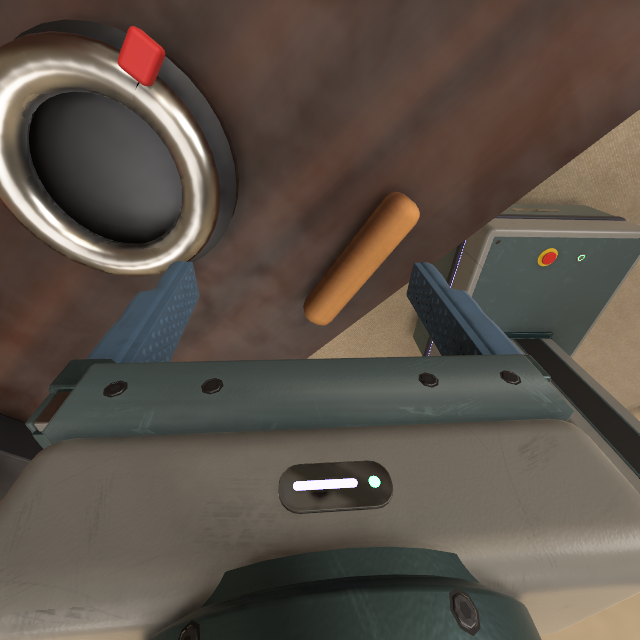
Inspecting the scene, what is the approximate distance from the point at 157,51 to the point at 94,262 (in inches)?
3.97

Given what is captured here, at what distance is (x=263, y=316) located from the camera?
0.233m

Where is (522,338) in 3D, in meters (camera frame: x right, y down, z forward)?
(0.589, 0.054, 0.904)

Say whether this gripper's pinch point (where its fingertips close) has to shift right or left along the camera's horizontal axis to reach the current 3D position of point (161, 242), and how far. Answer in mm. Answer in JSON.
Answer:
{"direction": "left", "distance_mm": 74}

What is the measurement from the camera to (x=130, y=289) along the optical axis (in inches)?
8.33

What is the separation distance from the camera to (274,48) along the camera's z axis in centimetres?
14.5

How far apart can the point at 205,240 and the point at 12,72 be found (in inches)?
3.43

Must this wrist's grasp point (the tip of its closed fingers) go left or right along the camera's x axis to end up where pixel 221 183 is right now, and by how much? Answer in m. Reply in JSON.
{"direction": "left", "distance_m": 0.044}

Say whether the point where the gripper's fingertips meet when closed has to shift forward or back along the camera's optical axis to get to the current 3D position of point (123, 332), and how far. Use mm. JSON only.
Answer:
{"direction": "back", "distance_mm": 59}

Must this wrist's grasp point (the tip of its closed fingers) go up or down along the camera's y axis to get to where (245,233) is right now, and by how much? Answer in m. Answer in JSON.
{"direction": "up", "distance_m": 0.033}

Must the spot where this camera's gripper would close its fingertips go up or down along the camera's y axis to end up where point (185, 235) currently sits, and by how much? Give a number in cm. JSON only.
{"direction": "up", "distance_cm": 2.1}

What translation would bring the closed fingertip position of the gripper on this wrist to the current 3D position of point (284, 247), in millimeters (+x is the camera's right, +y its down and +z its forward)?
(-16, -26, 40)

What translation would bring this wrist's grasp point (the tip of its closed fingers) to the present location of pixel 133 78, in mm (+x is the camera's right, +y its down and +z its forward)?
(-64, -71, -44)

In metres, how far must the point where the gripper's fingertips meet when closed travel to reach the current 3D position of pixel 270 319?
0.081

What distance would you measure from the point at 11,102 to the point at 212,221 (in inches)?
3.25

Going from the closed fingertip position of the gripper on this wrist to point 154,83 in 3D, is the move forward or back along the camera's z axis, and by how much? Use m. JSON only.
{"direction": "back", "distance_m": 0.040}

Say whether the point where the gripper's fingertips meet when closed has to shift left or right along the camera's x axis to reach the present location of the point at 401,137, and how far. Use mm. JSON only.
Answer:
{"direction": "right", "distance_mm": 52}

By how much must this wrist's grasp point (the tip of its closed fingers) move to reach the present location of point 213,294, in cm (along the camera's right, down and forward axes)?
(-6.8, 0.3, 5.6)

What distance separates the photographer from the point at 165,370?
0.241 feet

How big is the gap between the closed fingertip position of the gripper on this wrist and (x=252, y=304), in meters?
0.077
